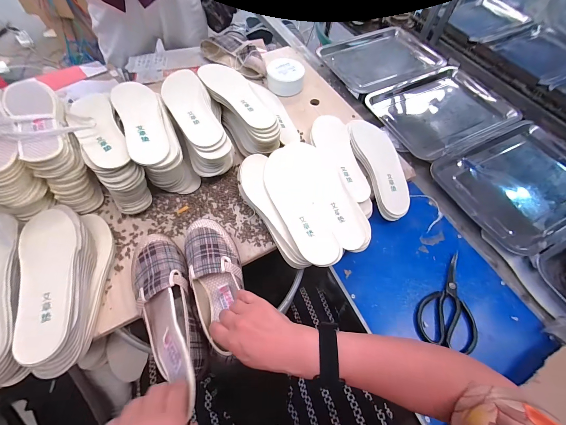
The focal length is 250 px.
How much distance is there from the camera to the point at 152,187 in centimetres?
53.9

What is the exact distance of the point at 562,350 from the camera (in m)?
0.419

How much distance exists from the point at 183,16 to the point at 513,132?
1.020 meters

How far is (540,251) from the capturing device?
50.5 cm

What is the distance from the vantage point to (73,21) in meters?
1.483

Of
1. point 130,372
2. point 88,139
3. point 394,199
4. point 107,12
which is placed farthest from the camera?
point 107,12

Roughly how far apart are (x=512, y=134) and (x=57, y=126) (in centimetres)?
103.9

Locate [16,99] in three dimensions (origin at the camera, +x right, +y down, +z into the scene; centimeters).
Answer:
(-48.9, -20.7, 46.6)

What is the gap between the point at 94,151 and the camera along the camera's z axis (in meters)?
0.432

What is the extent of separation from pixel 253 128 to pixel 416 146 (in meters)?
0.436

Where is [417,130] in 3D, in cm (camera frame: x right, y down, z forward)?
(37.2, -22.6, 70.0)

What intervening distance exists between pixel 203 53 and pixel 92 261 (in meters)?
0.711

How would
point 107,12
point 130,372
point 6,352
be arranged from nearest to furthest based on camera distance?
point 6,352 → point 130,372 → point 107,12

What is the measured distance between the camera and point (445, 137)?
683mm

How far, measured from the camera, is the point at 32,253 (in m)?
0.404

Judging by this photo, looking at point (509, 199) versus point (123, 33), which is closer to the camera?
point (509, 199)

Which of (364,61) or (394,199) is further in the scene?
(364,61)

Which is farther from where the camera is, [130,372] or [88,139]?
[130,372]

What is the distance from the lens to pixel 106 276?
446 millimetres

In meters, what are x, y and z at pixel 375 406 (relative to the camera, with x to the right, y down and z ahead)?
(0.146, 0.306, 0.401)

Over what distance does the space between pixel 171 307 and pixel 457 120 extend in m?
0.850

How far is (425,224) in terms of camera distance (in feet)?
1.856

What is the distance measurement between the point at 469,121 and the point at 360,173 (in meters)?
0.438
